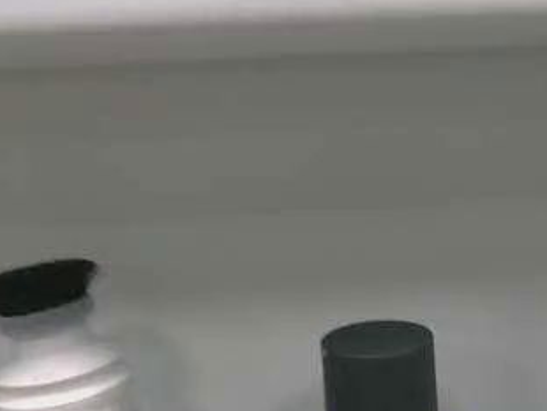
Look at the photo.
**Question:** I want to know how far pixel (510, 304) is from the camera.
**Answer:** 251 millimeters.

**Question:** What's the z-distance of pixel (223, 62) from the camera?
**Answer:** 246 millimeters.

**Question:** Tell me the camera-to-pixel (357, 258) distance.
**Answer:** 254 millimeters.

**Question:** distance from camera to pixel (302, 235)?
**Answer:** 254 millimeters.

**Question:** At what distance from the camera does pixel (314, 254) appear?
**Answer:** 255 millimeters.

